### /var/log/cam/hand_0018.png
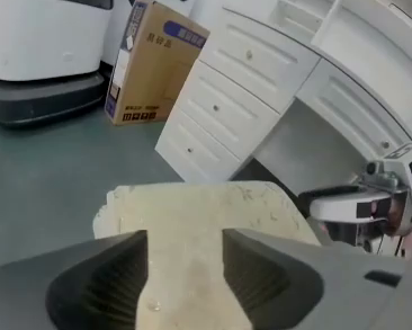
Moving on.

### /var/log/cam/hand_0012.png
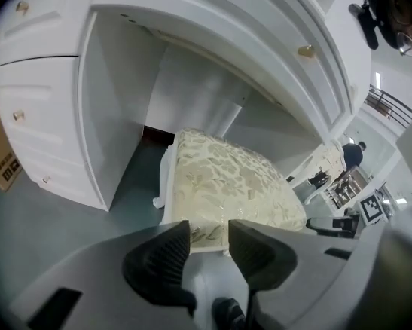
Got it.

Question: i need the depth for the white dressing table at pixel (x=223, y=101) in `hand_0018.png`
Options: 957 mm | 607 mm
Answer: 607 mm

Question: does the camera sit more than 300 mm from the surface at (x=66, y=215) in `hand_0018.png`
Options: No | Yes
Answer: Yes

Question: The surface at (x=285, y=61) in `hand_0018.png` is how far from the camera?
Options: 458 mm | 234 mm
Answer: 458 mm

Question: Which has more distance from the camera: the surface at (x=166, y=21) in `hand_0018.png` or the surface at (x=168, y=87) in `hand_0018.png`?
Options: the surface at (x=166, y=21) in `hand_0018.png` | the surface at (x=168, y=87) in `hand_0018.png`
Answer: the surface at (x=168, y=87) in `hand_0018.png`

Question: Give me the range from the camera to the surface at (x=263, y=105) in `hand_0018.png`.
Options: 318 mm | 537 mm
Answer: 537 mm

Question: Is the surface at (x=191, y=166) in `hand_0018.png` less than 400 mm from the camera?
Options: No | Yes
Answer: No

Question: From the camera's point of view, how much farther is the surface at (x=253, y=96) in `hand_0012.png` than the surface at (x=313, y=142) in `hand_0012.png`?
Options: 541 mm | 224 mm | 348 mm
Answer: 348 mm

